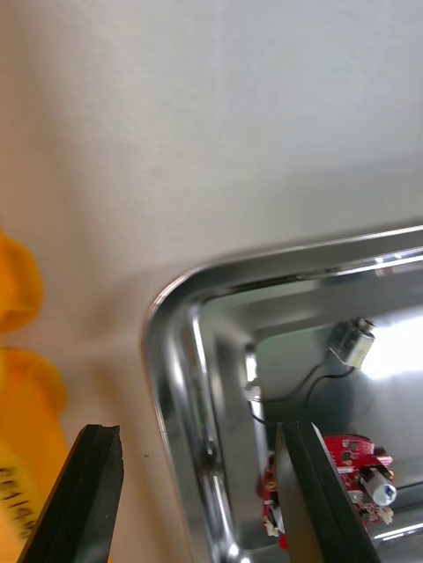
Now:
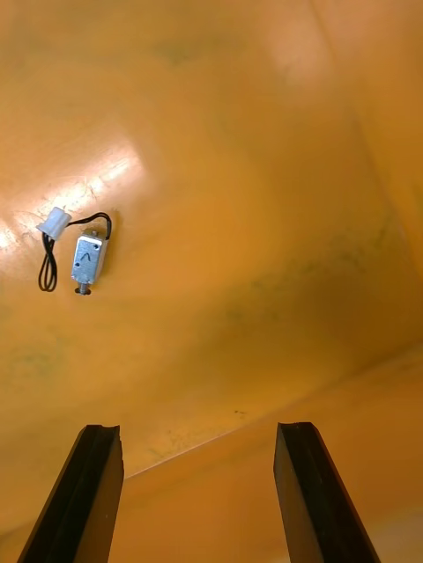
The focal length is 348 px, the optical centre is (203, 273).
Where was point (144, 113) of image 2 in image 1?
out of view
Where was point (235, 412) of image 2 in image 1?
out of view
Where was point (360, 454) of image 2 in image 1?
out of view
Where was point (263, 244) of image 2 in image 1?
out of view
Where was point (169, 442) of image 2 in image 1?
out of view
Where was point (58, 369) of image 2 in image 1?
out of view
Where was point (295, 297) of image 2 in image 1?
out of view
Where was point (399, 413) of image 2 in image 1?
out of view
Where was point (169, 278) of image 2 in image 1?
out of view
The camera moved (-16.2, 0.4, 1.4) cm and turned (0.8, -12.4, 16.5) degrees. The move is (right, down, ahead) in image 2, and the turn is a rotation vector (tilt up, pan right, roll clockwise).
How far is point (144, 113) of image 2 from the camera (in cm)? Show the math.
In image 1: out of view, so can't triangulate
Depth by eye ≈ 14.1 cm
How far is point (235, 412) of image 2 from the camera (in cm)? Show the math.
In image 1: out of view, so can't triangulate
Depth by eye ≈ 18.1 cm
